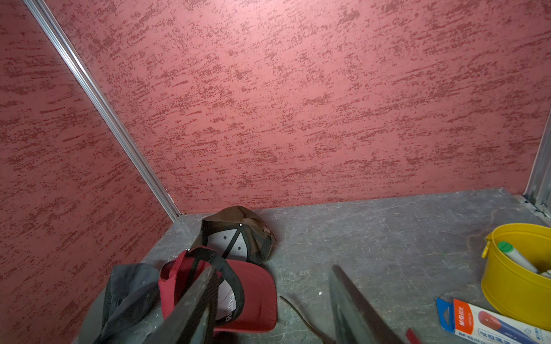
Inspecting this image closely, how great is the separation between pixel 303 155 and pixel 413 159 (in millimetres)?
290

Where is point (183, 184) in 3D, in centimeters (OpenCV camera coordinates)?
(-37.8, 6.2, 82.3)

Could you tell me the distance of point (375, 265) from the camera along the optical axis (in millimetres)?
438

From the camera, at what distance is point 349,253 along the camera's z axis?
48.0 cm

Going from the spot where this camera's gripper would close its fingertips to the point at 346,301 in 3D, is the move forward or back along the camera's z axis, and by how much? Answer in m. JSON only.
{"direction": "back", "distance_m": 0.017}

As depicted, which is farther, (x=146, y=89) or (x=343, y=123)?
(x=146, y=89)

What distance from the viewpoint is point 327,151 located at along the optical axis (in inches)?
22.14

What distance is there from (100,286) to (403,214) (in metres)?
0.97

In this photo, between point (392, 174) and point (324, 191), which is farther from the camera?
point (324, 191)

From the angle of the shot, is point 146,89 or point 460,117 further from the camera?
point 146,89

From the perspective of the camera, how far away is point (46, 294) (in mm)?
542

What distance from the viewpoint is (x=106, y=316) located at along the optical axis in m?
0.51

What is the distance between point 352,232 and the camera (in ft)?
1.73

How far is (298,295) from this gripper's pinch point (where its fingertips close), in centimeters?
41.2

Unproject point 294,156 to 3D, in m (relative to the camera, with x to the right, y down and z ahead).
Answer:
(0.069, -0.033, 0.600)

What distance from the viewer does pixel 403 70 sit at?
42.2 cm

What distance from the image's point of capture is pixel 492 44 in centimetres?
36.8

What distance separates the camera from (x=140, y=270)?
576 mm

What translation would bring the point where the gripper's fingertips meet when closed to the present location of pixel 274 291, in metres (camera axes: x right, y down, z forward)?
(0.001, 0.222, 0.364)

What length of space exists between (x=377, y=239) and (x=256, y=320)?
0.33 m

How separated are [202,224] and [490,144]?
72.6 cm

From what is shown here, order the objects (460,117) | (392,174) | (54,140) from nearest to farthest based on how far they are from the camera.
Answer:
(460,117) → (392,174) → (54,140)

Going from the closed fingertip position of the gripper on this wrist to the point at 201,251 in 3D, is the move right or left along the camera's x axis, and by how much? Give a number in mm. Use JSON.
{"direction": "left", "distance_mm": 188}

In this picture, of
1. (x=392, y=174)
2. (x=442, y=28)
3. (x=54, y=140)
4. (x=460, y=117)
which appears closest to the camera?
(x=442, y=28)

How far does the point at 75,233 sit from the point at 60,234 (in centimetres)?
3.4

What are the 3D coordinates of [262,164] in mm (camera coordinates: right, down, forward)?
(-33, -12, 652)

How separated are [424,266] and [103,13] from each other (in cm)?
100.6
